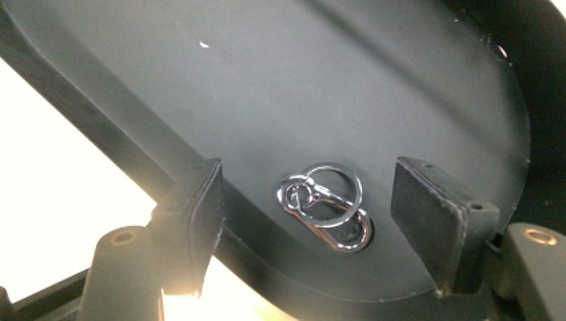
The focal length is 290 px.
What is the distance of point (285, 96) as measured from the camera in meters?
0.137

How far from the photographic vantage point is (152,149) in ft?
0.453

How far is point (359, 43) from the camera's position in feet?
0.448

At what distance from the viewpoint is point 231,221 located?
0.138 m

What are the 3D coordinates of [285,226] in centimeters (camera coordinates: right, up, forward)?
(0.1, -3.1, 13.7)

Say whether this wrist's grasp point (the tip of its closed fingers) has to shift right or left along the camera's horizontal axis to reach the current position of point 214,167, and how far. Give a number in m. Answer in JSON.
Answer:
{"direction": "left", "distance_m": 0.031}

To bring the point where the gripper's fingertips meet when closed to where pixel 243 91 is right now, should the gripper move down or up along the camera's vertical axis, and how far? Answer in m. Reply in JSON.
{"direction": "up", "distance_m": 0.039}

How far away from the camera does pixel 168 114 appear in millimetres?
138

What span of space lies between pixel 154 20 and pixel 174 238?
11.7cm

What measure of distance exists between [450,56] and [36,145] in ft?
0.660

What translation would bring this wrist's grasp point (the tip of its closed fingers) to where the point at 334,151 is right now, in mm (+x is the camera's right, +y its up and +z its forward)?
(16, 10, 25)

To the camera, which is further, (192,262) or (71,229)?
(71,229)

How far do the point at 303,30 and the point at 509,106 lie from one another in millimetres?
103

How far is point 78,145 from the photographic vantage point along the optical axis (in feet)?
0.452

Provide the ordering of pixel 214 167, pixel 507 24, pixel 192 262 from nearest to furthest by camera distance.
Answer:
pixel 192 262, pixel 214 167, pixel 507 24

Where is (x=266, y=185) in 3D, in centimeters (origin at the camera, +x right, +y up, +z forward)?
(-0.8, -1.2, 13.7)

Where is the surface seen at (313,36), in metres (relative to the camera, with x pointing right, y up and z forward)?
(0.014, 0.058, 0.137)

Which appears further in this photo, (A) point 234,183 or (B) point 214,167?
(A) point 234,183

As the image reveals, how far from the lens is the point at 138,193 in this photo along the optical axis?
137 millimetres

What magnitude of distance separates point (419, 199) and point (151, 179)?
0.343 feet

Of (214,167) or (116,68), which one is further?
(116,68)

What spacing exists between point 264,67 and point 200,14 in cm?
4.0

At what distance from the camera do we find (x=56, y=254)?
13.7 centimetres

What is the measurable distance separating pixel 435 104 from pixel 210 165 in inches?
4.24

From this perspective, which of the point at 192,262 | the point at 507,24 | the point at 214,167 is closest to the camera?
the point at 192,262

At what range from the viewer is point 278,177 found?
0.451 feet

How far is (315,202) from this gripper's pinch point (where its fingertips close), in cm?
2.7
